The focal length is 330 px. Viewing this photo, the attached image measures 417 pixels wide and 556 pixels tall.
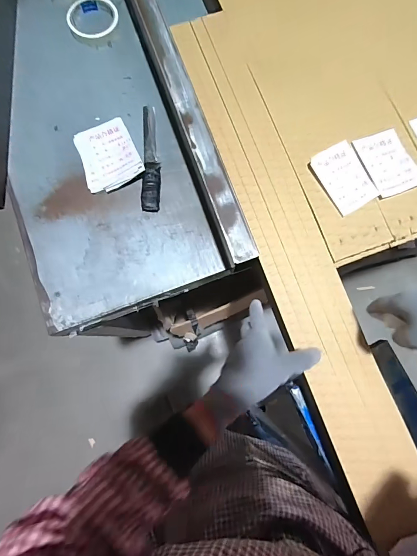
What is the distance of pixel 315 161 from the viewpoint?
19.74 inches

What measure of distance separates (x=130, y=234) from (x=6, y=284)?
3.749 ft

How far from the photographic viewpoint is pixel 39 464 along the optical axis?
1231 mm

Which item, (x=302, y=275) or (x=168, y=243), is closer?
(x=302, y=275)

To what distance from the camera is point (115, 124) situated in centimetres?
57.7

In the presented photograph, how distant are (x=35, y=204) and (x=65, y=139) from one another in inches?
5.11

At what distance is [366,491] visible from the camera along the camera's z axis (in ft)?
1.396

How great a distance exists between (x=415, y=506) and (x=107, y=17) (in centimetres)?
92.7

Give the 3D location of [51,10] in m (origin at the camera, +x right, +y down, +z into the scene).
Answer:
(-0.299, -0.510, 0.625)

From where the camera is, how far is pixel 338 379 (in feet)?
1.499

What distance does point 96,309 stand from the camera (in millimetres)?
521

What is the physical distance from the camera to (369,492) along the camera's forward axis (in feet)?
1.396

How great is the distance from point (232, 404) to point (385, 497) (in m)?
0.251

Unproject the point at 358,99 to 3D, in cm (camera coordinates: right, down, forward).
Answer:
(24.7, -29.4, 53.9)

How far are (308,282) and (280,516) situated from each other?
11.43 inches

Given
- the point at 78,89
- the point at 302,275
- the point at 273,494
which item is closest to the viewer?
the point at 273,494

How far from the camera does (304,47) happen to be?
565 mm

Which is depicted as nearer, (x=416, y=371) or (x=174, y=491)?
(x=174, y=491)

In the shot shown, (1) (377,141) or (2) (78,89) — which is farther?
(2) (78,89)

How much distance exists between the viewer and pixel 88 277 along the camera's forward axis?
533 millimetres

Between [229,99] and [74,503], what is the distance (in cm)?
57.1

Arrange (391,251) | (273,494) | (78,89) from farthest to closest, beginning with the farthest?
(391,251) → (78,89) → (273,494)

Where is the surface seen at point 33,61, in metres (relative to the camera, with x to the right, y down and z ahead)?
(-0.326, -0.402, 0.608)
